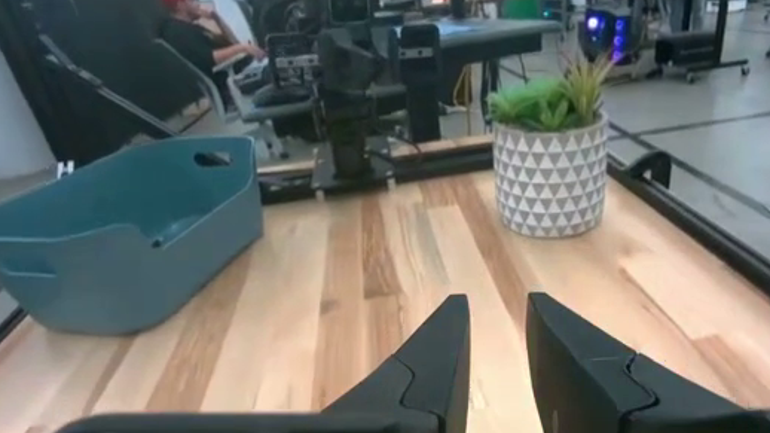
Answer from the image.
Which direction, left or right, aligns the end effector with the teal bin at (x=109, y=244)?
Left.

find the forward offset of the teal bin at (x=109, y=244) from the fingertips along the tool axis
Roughly 28.6 cm.

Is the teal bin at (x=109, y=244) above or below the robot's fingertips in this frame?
Above.

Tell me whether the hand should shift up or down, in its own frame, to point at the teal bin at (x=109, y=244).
Down.

